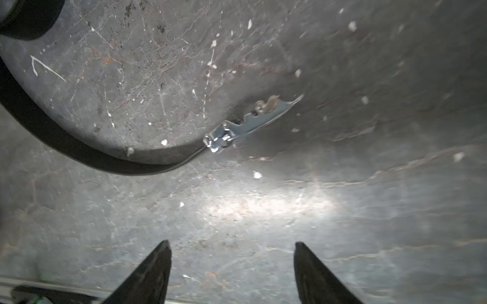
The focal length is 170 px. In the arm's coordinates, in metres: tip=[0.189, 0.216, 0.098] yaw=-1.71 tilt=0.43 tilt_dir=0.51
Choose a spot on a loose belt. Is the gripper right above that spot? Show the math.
Loose belt: pixel (79, 155)
Spot straight below the gripper: (259, 193)
Offset right in the image ≈ -0.238 m
Offset up in the image ≈ 0.029 m
Image right, in the arm's axes = (cos(yaw), sin(yaw)) = (cos(-1.71), sin(-1.71)) = (-0.139, -0.990)
Image up, in the arm's axes = (-sin(yaw), cos(yaw)) = (0.990, -0.139)
Move = offset right · image right + offset up · image up = -0.238 · (-0.139, -0.990) + 0.029 · (0.990, -0.139) = (0.062, 0.232) m
Goal = tip + move = (0.189, 0.216) + (0.062, 0.232) = (0.251, 0.448) m
Length of the move = √(0.062² + 0.232²) = 0.240 m
Lined up (within 0.02 m)? 0.240 ≥ 0.02, so no
